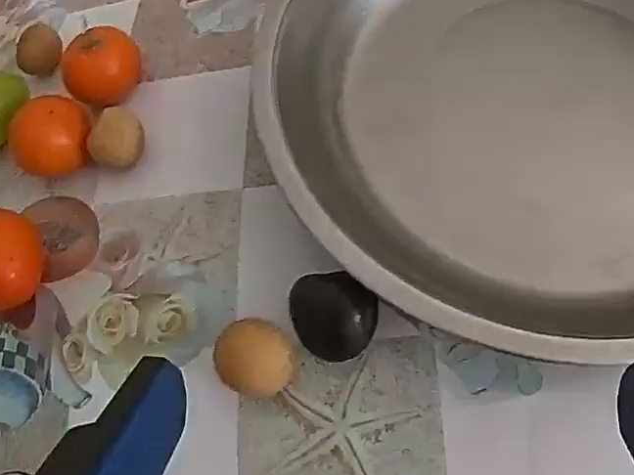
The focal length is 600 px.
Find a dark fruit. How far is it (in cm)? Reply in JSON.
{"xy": [332, 308], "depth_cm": 17.9}
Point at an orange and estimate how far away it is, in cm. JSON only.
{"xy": [104, 65], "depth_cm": 22.8}
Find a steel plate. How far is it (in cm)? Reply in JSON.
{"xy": [544, 109], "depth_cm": 23.3}
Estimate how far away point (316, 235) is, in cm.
17.7
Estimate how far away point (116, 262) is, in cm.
21.2
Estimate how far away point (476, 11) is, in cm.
25.9
